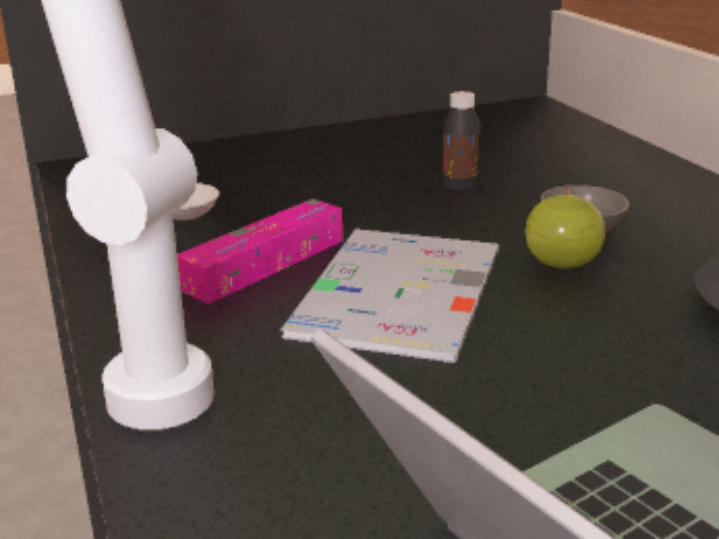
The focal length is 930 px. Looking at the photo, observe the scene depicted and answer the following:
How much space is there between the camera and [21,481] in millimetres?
1985

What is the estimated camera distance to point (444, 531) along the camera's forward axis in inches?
24.35

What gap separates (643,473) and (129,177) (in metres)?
0.409

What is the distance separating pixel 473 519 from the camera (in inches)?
20.46

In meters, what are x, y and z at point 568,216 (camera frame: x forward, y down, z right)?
(0.928, -0.053, 0.207)

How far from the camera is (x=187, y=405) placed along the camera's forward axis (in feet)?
2.364

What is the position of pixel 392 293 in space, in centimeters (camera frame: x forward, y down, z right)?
(90.5, 2.3, 3.2)

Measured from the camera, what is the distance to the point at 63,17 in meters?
0.606

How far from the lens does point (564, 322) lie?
0.868 metres

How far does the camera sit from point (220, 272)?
909mm

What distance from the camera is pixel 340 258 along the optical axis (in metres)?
0.979

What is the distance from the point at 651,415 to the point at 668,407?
0.124 feet

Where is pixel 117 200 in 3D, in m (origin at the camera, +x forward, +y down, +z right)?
(0.640, -0.049, -0.169)

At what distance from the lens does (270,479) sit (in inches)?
26.29
